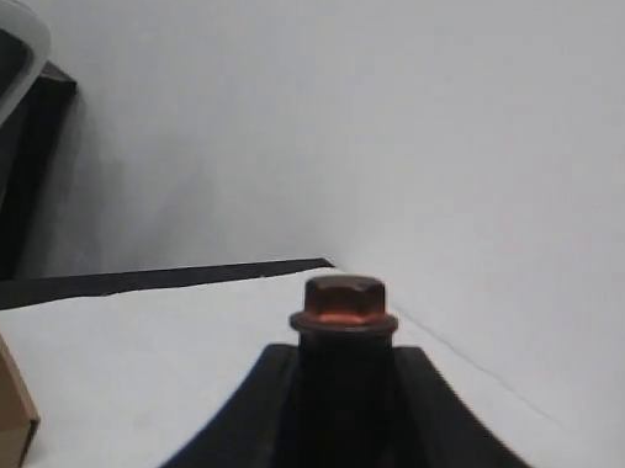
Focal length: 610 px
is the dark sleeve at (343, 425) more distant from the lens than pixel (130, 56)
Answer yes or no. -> no
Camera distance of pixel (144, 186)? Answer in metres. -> 1.159 metres
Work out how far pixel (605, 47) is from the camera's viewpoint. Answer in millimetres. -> 629 millimetres
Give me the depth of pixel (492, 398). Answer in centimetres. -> 73.6 centimetres
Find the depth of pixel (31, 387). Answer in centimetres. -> 48.7 centimetres
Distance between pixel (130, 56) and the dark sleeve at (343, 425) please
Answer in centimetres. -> 116.3 centimetres
